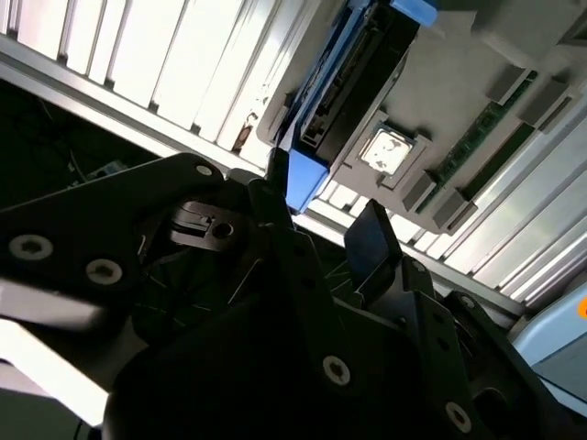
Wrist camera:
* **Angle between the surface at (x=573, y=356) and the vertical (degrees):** 86
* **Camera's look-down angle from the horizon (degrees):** 59
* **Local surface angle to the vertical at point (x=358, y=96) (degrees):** 90
